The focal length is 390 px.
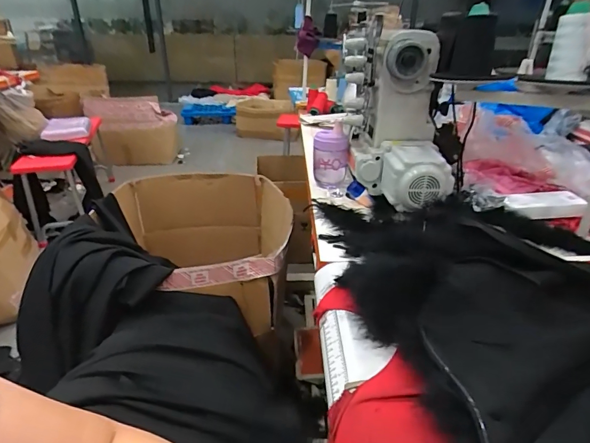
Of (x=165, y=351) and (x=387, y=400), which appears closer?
(x=387, y=400)

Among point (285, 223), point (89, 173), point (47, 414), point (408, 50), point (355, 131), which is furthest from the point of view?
point (89, 173)

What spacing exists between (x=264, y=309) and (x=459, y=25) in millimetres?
766

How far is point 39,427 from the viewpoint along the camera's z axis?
25.3cm

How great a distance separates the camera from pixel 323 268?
623mm

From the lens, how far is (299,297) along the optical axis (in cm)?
173.3

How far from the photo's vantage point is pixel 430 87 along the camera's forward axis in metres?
0.748

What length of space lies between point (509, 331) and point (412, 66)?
515mm

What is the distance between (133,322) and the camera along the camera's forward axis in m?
0.831

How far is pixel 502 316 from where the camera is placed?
1.560 ft

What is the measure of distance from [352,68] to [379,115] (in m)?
0.140

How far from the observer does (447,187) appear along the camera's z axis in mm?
722

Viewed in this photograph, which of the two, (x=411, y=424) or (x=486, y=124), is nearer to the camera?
(x=411, y=424)

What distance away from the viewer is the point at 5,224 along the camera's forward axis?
64.18 inches

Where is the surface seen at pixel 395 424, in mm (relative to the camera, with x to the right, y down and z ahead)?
(96, 194, 374)

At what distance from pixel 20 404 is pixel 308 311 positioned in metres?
1.490

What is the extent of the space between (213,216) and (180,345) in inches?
34.18

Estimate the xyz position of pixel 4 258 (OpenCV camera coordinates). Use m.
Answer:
(-1.164, 0.146, 1.564)

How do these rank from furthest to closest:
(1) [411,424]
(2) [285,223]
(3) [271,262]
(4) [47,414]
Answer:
(2) [285,223], (3) [271,262], (1) [411,424], (4) [47,414]

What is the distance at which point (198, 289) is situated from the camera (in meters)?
0.967

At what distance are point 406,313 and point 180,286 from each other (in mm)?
657

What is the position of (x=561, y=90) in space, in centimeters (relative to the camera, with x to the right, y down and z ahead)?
(40.4, -19.8, 59.0)

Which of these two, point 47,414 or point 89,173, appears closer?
point 47,414
